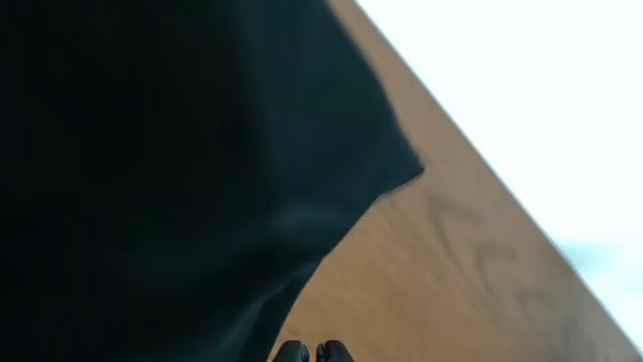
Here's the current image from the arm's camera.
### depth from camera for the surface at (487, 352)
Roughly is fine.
The camera is 0.49 meters from the surface at (487, 352).

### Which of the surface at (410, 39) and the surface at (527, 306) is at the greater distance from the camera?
The farther one is the surface at (527, 306).

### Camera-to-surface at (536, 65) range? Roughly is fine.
Close to 0.41 meters.

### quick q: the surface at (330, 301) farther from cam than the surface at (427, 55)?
No

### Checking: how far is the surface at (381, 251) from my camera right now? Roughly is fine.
It's roughly 0.39 meters from the lens.

